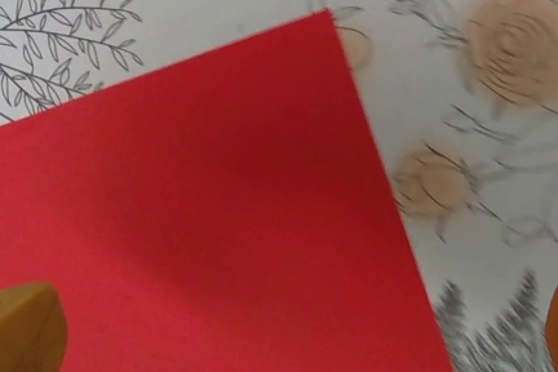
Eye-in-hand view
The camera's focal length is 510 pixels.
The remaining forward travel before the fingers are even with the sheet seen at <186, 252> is 30 millimetres.
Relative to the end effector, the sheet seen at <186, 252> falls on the left.
